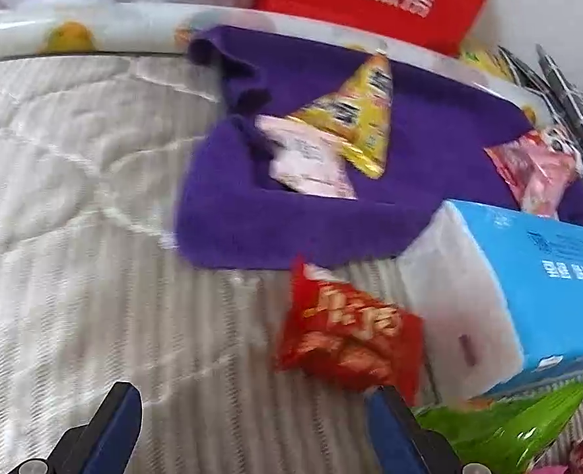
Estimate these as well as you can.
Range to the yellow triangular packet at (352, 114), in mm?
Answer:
257 mm
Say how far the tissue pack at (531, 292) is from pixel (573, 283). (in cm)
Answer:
4.1 cm
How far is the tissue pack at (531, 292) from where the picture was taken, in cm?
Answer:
15.0 cm
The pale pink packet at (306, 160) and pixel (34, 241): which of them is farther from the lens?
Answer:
The pale pink packet at (306, 160)
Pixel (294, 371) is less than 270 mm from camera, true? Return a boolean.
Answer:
True
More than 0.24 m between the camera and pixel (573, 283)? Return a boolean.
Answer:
False
